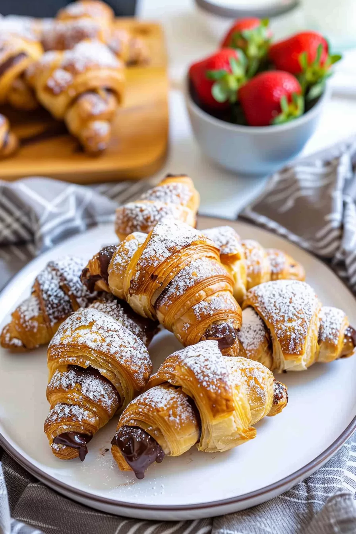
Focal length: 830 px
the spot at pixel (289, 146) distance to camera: 28.2 in
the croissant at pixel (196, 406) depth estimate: 19.5 in
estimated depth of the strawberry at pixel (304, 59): 27.6 in
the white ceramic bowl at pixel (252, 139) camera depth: 27.5 in
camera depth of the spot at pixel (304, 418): 21.0 in
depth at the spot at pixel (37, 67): 31.1 in
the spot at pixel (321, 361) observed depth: 21.8 in
